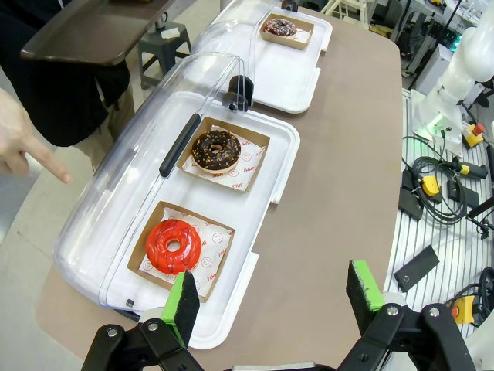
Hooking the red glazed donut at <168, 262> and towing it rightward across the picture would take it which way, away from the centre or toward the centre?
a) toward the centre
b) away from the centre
a
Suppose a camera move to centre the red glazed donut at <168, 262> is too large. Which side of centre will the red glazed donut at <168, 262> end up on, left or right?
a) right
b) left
a
